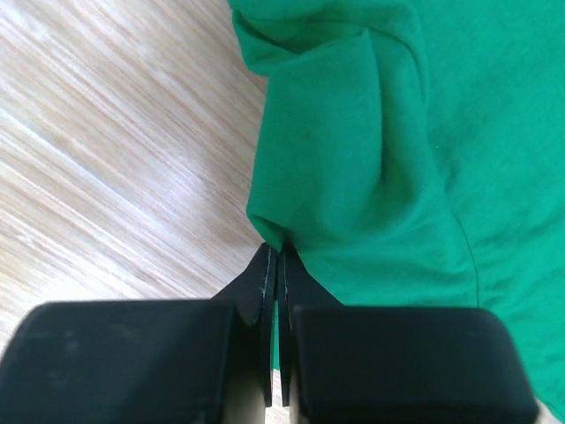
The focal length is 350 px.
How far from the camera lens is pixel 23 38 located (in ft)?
0.370

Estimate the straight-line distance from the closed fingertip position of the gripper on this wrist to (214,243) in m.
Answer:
0.028

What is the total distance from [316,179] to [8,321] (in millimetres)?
152

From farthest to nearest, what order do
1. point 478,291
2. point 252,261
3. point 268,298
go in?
point 478,291 > point 252,261 > point 268,298

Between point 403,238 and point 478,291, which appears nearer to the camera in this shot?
point 403,238

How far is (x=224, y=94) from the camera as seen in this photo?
12.7 cm

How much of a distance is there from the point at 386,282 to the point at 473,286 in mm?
49

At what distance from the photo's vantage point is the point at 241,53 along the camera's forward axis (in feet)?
0.398

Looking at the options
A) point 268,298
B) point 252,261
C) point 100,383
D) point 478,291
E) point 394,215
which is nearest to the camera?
point 100,383

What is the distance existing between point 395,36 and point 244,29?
54mm

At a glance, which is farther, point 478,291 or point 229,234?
point 478,291

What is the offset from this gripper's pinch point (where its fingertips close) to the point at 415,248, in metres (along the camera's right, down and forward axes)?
(0.063, -0.001, 0.008)

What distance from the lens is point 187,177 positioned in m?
0.138

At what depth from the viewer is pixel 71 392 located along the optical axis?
0.030 m

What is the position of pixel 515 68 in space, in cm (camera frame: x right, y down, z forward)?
(9.1, -5.6, 13.5)

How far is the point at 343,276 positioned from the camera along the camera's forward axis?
0.162m

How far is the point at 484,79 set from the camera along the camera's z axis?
0.444ft

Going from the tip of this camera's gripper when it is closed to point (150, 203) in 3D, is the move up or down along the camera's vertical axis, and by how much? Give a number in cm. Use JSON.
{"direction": "up", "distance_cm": 2.1}

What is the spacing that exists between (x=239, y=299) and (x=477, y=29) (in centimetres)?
12.9

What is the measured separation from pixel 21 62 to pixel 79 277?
87 millimetres

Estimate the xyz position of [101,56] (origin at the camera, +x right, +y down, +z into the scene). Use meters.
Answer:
(-0.062, -0.053, 0.117)

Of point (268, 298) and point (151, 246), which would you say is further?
point (151, 246)

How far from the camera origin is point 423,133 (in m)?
0.138

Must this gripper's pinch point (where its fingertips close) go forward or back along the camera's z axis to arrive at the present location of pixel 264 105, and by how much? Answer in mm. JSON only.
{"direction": "back", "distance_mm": 19}

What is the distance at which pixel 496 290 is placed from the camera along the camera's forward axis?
17.8cm

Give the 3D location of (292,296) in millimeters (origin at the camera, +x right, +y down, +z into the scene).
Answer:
(2, 21, 88)

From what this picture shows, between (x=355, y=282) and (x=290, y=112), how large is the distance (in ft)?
0.281
